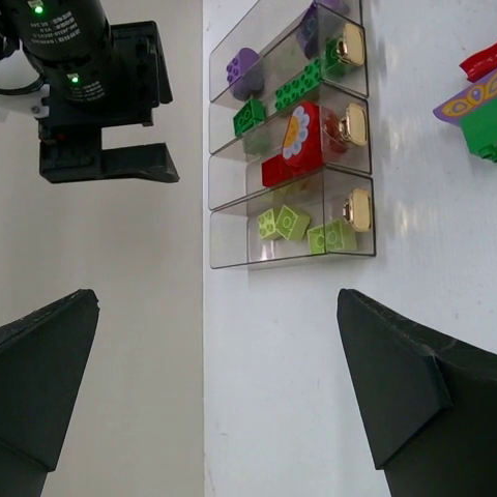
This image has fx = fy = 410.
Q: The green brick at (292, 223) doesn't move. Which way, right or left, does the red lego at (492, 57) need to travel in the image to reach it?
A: left
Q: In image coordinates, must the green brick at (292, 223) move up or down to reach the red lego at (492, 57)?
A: up
